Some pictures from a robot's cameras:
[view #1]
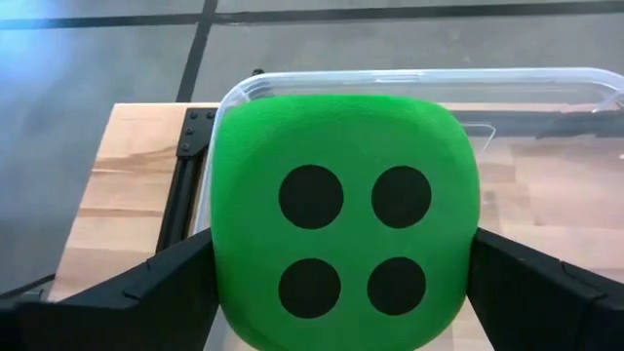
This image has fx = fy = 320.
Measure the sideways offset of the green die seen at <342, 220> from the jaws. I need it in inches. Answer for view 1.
left by 0.1 inches
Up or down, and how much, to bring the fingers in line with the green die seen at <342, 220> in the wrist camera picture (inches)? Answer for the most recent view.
up by 0.6 inches
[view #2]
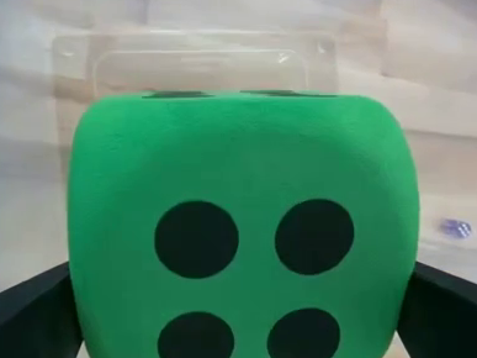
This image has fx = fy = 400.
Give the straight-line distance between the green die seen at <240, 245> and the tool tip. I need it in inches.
~1.2 inches
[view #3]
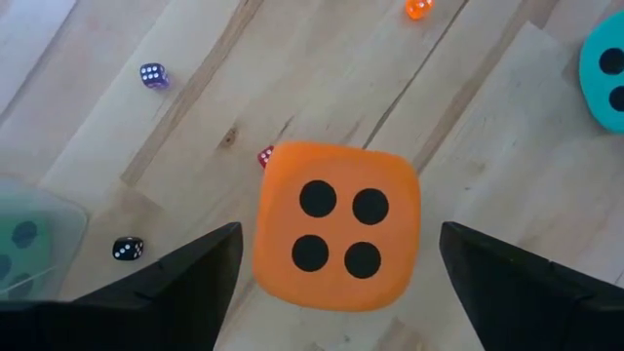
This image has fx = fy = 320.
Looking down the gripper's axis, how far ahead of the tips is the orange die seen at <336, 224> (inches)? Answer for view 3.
~1.4 inches
